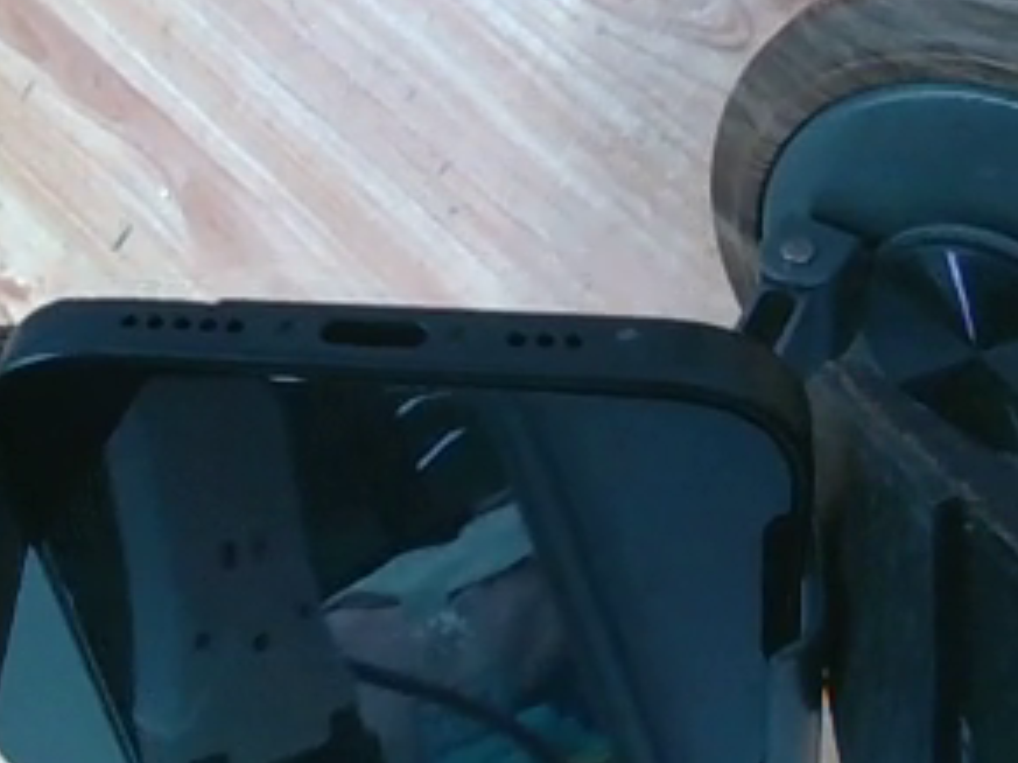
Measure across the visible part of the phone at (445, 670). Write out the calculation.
Physical span ≈ 6.5 cm
Edges: (85, 670), (806, 670)
Span in pixels = 806 - 85 = 721 px
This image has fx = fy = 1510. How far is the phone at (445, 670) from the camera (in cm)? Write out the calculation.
Depth = focal length * physical span / span in pixels = 1510 * 6.5 / 721 = 13.6 cm
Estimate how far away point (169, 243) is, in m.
0.336
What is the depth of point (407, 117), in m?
0.297
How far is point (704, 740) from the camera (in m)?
0.131
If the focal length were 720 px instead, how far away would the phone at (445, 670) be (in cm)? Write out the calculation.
Depth = focal length * physical span / span in pixels = 720 * 6.5 / 721 = 6.5 cm
